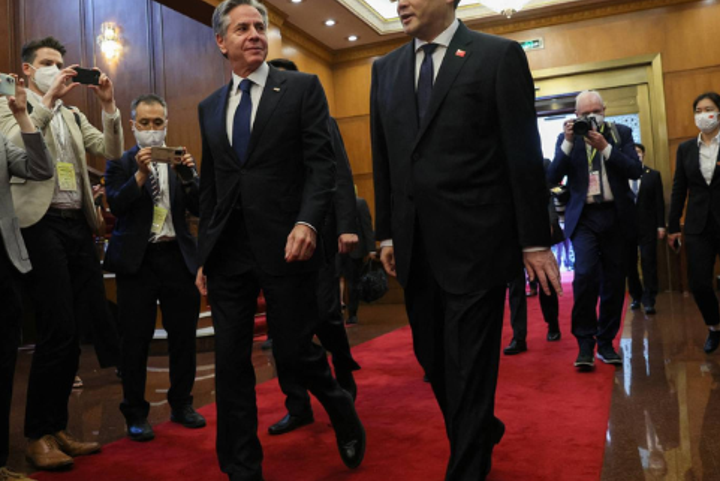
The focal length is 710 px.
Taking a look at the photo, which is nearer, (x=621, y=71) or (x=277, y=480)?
(x=277, y=480)

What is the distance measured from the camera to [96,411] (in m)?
3.55

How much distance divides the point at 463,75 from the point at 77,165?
1763 millimetres

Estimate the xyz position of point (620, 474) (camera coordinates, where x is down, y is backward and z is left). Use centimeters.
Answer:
(72, -223, -80)

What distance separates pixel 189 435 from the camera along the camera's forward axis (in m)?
3.01

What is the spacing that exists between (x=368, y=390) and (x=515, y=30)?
736 cm

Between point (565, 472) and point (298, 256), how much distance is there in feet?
3.59

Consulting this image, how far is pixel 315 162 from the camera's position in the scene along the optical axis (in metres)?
2.21

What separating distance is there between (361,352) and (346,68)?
6.54 metres

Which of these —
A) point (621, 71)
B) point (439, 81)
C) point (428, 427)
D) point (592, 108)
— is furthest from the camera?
point (621, 71)

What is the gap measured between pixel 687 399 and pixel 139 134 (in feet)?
8.71

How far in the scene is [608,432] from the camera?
106 inches

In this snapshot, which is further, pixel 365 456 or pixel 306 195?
pixel 365 456

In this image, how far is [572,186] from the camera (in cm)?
398

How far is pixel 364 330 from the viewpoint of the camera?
642 cm

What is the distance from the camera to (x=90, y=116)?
8.02 m

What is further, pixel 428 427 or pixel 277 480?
pixel 428 427

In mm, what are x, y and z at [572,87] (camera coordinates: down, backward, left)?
(-2051, -9533, -2846)

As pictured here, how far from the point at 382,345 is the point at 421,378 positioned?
1383 mm

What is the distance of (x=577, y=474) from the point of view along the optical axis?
7.36 feet

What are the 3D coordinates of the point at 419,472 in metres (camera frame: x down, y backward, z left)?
(0.76, -2.34, -0.19)

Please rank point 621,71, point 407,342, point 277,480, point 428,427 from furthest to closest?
point 621,71, point 407,342, point 428,427, point 277,480

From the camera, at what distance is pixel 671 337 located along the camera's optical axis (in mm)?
4903
